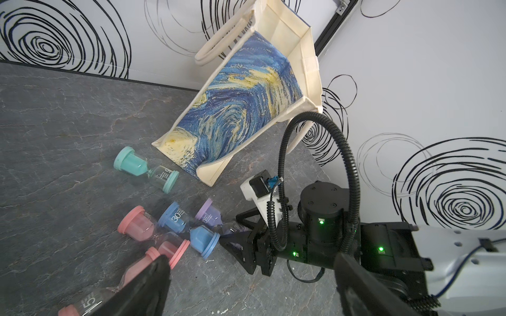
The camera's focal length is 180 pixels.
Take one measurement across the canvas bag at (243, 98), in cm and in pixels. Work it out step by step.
Real size ≈ 43.1 cm
Opposite edges: (179, 165), (310, 29)
Size in the image = √((310 - 179)² + (165 - 29)²) = 189 px
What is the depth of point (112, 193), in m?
0.301
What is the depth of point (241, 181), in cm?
46.0
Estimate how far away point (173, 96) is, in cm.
51.0
